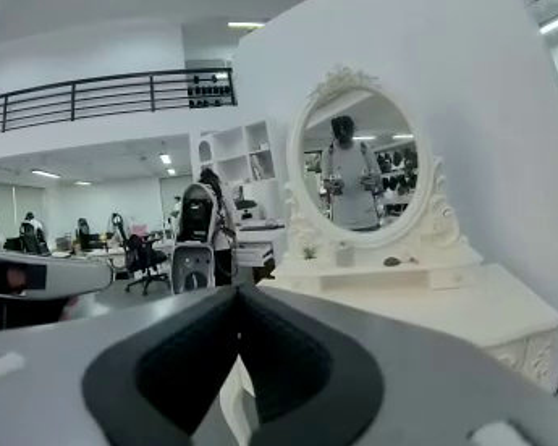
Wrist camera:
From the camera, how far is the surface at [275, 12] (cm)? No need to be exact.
411
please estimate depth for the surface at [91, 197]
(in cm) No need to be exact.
447
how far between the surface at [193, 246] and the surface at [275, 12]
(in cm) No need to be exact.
534
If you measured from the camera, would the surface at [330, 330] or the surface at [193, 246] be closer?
surface at [330, 330]
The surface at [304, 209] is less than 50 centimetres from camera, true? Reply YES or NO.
NO
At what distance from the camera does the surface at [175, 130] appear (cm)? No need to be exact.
366
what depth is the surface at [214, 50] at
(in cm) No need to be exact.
414
